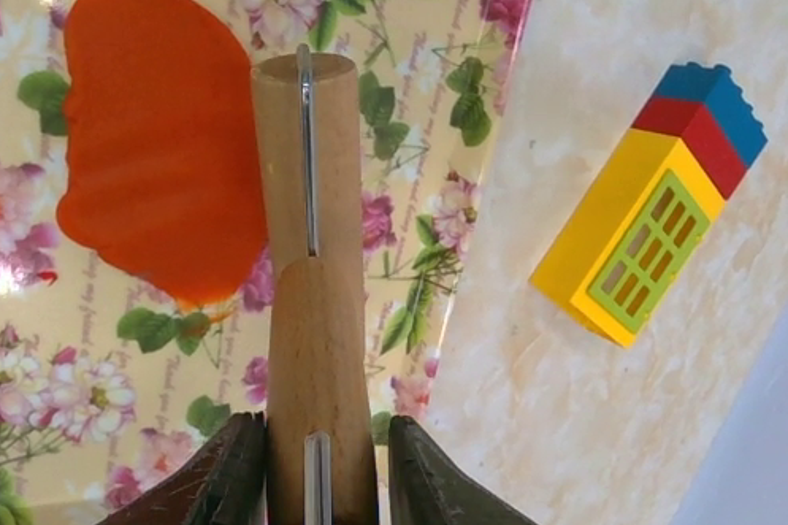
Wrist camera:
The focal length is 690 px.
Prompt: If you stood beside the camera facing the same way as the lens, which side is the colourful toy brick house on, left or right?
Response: right

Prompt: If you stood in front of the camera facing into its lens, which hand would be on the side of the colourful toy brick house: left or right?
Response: left

